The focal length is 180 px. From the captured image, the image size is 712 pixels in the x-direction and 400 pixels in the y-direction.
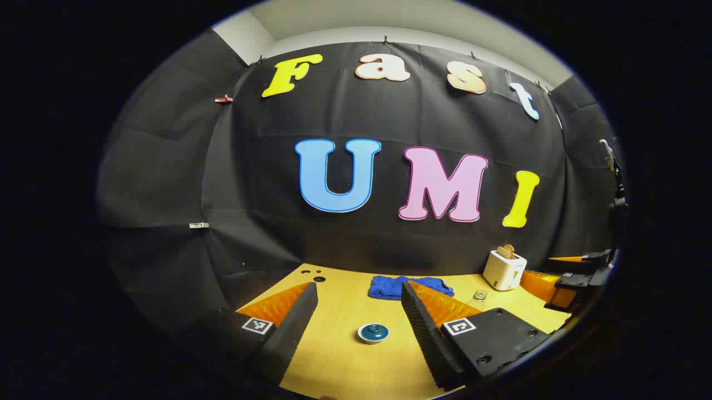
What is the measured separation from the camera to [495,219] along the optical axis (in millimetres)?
633

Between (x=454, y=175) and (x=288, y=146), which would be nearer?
(x=454, y=175)

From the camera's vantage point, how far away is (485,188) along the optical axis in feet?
2.027

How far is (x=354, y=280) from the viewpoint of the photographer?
76.4 centimetres

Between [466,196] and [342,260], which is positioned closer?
[466,196]

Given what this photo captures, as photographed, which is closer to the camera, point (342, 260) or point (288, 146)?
point (288, 146)

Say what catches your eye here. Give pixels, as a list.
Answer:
- lidded teacup (372, 333)

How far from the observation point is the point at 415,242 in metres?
0.718

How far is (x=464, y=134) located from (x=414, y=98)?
26.5 cm

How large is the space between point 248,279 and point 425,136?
1.141 m

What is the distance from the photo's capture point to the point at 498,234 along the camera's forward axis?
645 mm

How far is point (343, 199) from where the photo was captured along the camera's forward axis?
69.8cm

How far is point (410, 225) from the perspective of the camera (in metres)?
0.701

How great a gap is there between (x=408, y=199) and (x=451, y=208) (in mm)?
191

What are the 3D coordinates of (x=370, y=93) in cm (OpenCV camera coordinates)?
(4.5, -52.4, 62.2)

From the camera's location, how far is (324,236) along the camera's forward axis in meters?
0.782

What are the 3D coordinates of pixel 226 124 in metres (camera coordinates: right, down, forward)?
(-0.675, -0.454, 0.632)

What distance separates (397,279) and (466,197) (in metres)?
0.501
